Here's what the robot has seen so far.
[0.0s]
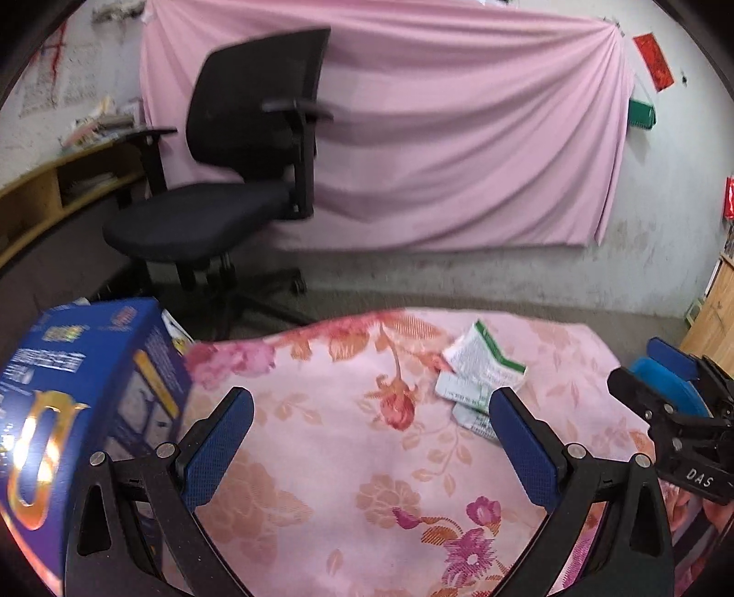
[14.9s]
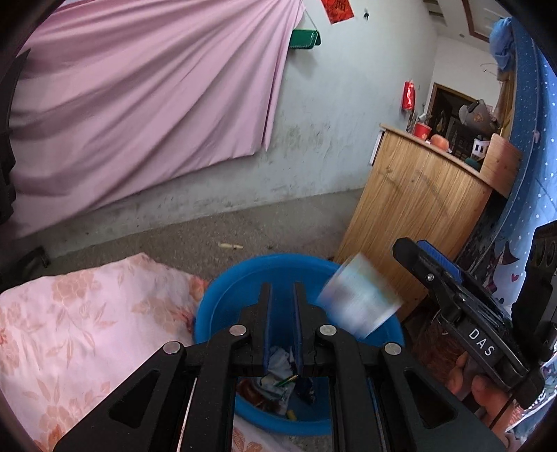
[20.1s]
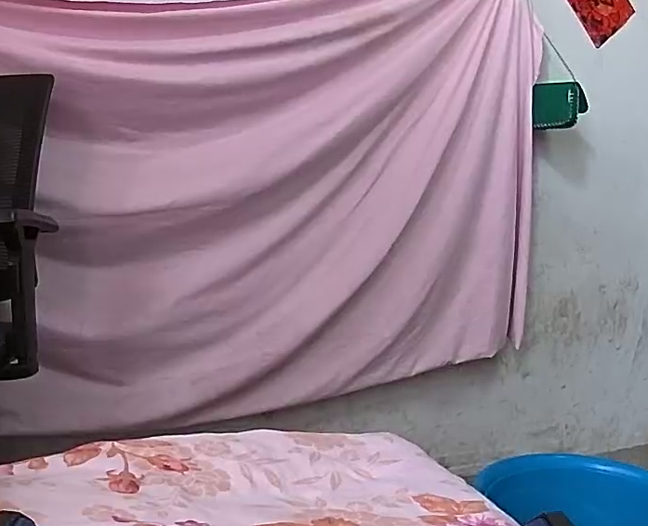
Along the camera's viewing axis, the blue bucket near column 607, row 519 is 57 cm out.
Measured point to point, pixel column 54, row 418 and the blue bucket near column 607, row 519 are 106 cm apart.
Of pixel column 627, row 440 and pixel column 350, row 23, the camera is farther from pixel column 627, row 440.
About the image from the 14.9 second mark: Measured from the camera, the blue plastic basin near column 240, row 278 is 29 cm away.
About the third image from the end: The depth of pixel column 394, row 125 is 72 cm.
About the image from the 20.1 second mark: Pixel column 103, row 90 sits 110 cm from the camera.
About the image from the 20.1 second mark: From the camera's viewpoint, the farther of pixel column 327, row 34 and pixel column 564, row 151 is pixel column 564, row 151.
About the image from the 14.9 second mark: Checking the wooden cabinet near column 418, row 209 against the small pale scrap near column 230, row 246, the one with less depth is the wooden cabinet.
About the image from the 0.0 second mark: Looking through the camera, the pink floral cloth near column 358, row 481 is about 13 cm away.
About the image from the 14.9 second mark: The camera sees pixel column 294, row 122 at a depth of 119 cm.
